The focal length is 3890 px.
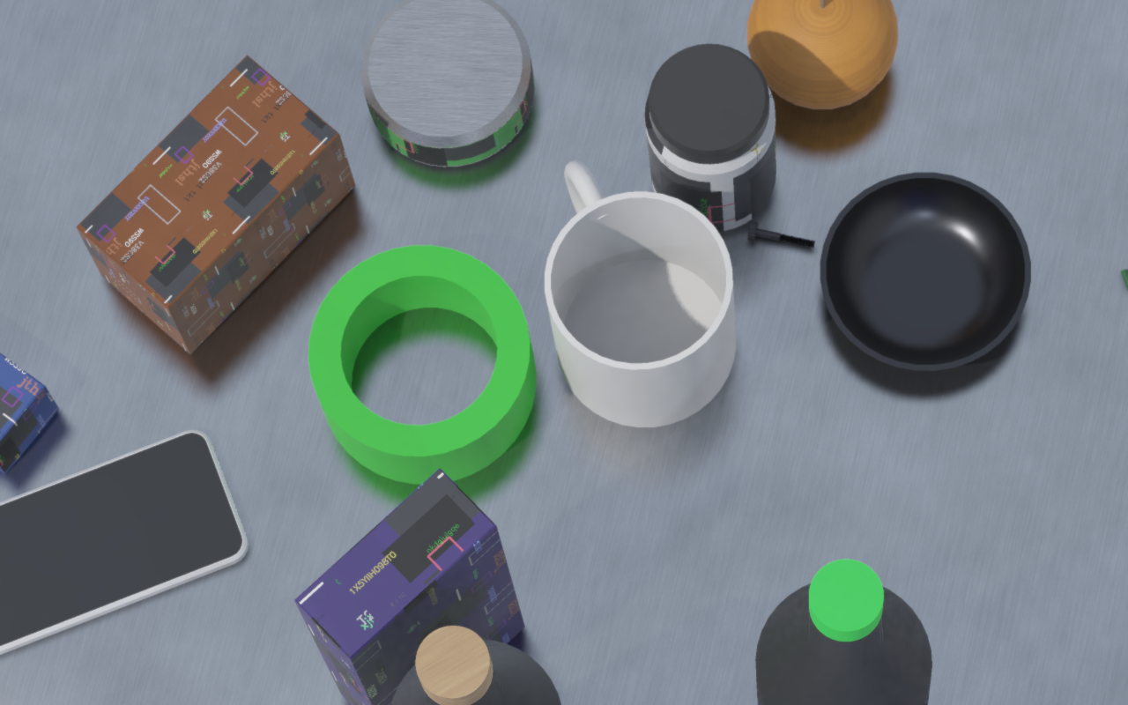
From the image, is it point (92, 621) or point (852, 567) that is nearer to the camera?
point (852, 567)

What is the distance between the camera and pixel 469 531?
1.704 meters

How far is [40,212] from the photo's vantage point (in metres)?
1.960

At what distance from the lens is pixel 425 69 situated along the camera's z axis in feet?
6.344

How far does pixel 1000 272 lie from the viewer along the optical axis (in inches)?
75.17

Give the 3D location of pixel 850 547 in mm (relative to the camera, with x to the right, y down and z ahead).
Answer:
(139, 94, 1880)

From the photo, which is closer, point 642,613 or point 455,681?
point 455,681

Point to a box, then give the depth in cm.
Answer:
[218, 204], 187.7 cm

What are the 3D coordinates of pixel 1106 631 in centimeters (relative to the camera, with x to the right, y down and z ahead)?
(25.9, 13.3, 186.0)

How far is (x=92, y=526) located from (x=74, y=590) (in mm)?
33

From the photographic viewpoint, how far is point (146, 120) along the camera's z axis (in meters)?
1.972

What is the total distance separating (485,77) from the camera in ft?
6.333

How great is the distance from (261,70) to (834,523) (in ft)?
1.169

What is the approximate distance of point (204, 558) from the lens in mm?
1889

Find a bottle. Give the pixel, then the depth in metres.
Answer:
[843, 644], 1.582 metres

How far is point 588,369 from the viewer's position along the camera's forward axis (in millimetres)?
1843

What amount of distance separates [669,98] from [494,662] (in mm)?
333

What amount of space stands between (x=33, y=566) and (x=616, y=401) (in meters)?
0.295
